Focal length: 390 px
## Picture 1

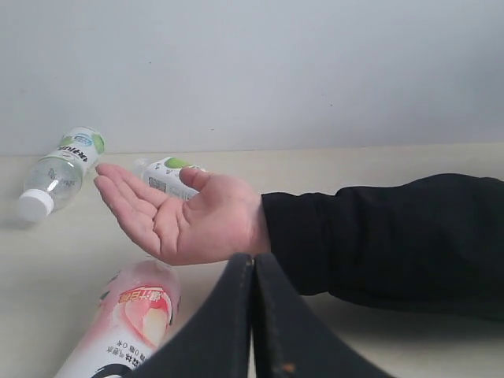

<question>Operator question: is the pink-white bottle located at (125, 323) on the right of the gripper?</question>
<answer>no</answer>
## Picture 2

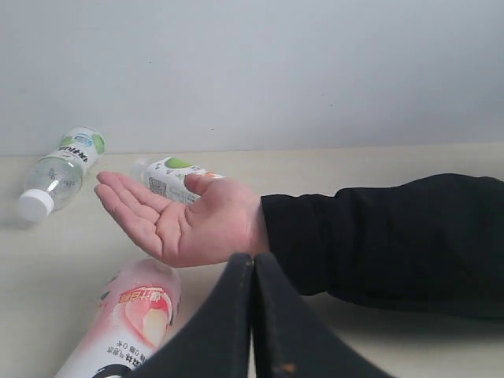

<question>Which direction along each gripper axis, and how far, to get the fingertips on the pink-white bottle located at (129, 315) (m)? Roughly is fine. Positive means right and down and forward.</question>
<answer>-0.09, 0.14, 0.14</answer>
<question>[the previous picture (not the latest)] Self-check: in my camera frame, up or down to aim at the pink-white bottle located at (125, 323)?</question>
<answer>down</answer>
